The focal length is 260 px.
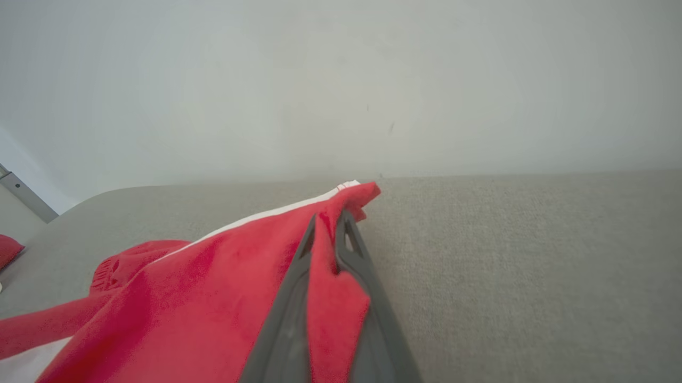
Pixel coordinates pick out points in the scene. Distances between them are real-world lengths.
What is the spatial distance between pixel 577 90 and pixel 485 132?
9.8cm

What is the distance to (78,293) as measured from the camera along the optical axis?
8.07 inches

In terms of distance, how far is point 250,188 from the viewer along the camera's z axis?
304mm

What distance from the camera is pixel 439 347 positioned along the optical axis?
0.134 m

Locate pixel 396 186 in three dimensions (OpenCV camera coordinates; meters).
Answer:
(0.055, -0.003, 0.257)

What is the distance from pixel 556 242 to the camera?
0.570ft

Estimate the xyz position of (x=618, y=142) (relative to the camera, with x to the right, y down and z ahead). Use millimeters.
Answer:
(323, -56, 289)

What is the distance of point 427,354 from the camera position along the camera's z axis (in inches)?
5.23

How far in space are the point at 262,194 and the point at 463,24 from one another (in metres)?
0.272

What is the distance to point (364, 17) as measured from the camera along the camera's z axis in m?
0.275

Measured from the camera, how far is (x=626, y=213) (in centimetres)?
18.5

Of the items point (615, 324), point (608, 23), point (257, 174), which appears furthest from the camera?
point (257, 174)

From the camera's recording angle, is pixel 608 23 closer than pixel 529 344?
No

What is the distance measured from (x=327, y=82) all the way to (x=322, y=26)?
0.200 ft

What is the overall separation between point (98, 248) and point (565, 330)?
0.370m

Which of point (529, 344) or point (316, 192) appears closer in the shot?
point (529, 344)

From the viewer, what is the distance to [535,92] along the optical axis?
0.922ft

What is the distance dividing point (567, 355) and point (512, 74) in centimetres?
26.8

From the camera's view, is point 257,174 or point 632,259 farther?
point 257,174

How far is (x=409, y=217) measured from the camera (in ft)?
0.712

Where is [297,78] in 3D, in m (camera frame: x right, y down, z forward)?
(-0.054, -0.143, 0.335)

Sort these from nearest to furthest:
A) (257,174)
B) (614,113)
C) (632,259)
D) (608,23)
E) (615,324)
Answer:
(615,324)
(632,259)
(608,23)
(614,113)
(257,174)

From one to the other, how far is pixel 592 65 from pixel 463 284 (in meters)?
0.278
